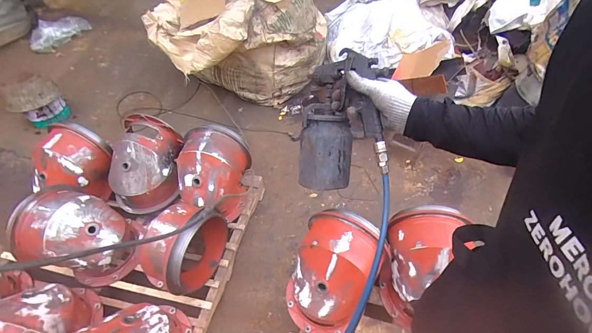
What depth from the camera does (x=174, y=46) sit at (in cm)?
166.6

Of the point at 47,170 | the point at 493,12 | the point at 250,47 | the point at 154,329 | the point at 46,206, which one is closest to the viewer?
the point at 154,329

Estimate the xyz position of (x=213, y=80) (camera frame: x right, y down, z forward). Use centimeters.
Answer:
(-60.5, -63.2, 217.8)

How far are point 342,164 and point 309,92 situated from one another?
1593 millimetres

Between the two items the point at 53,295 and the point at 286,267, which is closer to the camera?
the point at 53,295

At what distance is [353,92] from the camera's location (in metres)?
0.542

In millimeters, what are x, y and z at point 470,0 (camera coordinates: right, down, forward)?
(1229, -1173, 2096)

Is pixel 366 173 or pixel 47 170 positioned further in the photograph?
pixel 366 173

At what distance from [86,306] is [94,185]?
1.865 feet

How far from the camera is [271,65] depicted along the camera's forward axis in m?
1.882

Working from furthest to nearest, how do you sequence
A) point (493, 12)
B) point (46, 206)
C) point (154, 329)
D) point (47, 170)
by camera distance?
point (493, 12) → point (47, 170) → point (46, 206) → point (154, 329)

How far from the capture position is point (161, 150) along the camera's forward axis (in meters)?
1.460

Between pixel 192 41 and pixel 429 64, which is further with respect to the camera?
pixel 192 41

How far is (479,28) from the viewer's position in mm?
2127

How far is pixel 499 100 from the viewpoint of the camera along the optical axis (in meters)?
1.942

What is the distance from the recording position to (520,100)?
182.8 cm

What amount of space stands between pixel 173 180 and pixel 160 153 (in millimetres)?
173

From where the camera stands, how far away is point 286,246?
1.536m

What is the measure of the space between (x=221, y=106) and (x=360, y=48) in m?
1.087

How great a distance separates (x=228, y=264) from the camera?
138.3cm

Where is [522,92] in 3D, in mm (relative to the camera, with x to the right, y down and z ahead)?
(1400, -459, 1841)

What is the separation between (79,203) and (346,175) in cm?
119.3

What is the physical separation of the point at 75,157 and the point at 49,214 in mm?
339
